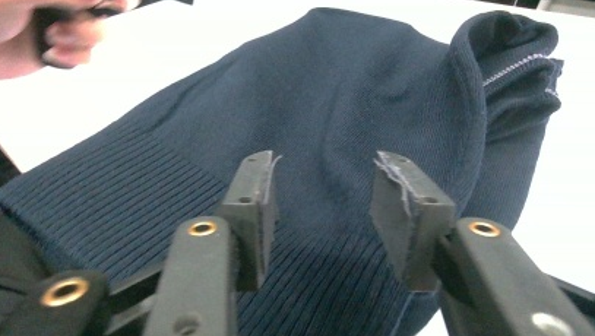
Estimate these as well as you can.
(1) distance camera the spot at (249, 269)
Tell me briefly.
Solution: 0.078m from the camera.
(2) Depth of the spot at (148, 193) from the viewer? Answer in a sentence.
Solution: It's 0.180m away.
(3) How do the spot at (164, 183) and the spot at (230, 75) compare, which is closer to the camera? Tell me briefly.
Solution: Closer: the spot at (164, 183)
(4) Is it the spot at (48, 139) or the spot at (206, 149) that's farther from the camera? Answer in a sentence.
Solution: It would be the spot at (48, 139).
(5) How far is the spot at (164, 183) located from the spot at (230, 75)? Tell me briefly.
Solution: Estimated: 0.119m.
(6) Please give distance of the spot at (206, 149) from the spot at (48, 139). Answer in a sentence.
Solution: I'd say 0.157m.
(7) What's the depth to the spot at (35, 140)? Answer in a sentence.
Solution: The depth is 0.263m.
